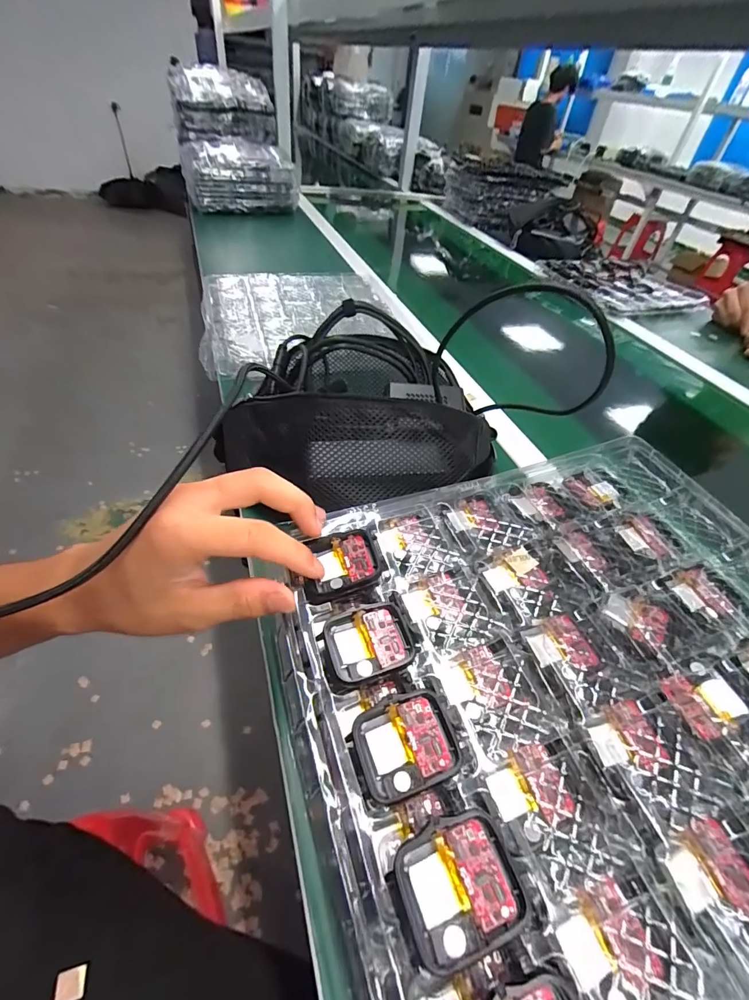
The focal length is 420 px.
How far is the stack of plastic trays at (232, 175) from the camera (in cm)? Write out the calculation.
Opposite edges: (183, 175), (297, 175)
Physical span: about 29.7 cm
Span in the image = 297 - 183 = 114 px
Depth = focal length * physical span / span in the image = 420 * 29.7 / 114 = 109.4 cm
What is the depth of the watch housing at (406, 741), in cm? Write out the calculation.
Opposite edges: (361, 769), (450, 727)
Physical span: about 4.5 cm
Span in the image = sqrt((450 - 361)^2 + (769 - 727)^2) = 98 px
Depth = focal length * physical span / span in the image = 420 * 4.5 / 98 = 19.3 cm
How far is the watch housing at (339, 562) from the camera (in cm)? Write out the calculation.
Opposite edges: (304, 582), (380, 560)
Physical span: about 4.7 cm
Span in the image = sqrt((380 - 304)^2 + (582 - 560)^2) = 79 px
Depth = focal length * physical span / span in the image = 420 * 4.7 / 79 = 25.0 cm
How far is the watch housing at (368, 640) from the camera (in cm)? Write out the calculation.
Opposite edges: (326, 663), (409, 633)
Physical span: about 4.6 cm
Span in the image = sqrt((409 - 326)^2 + (663 - 633)^2) = 88 px
Depth = focal length * physical span / span in the image = 420 * 4.6 / 88 = 22.0 cm
